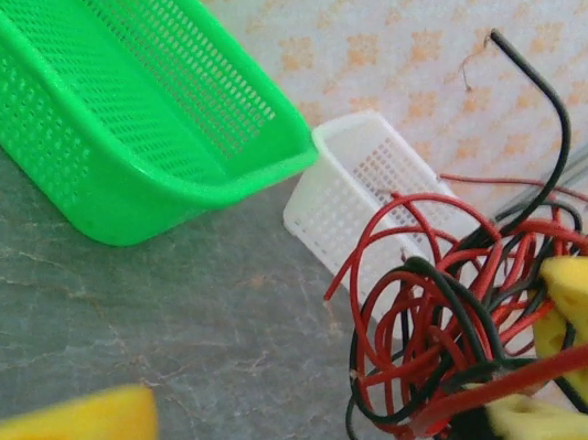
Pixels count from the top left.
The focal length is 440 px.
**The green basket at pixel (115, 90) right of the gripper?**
no

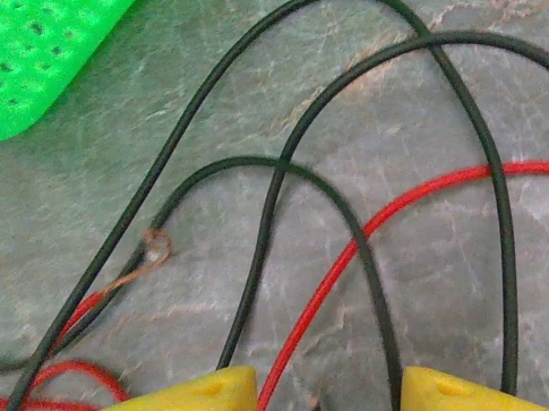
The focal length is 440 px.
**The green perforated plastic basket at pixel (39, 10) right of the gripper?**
no

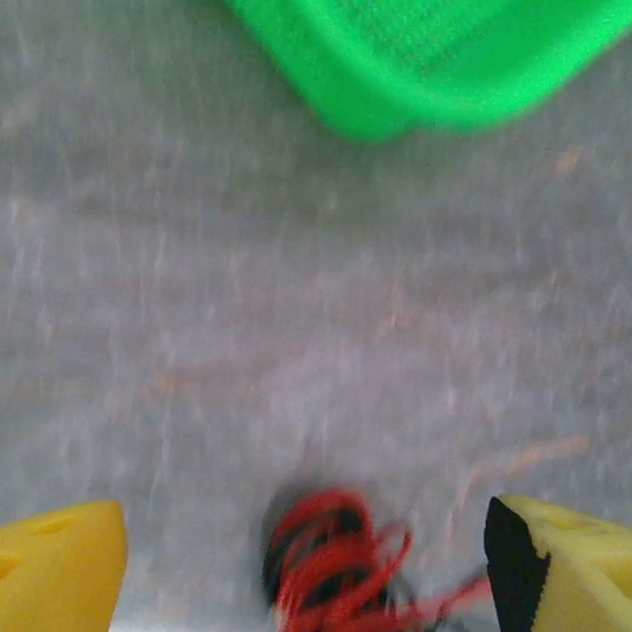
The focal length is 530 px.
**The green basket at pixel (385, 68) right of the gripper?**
yes

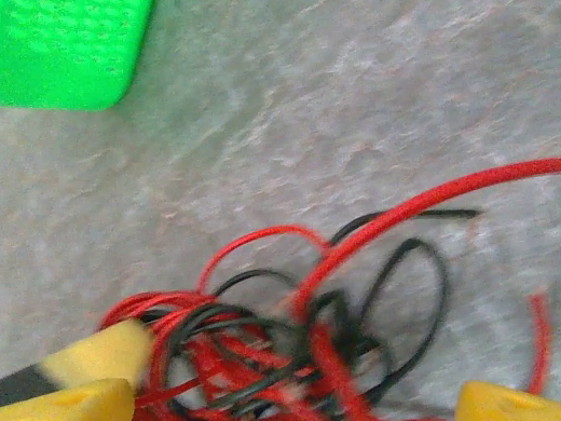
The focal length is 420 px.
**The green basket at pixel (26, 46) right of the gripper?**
no

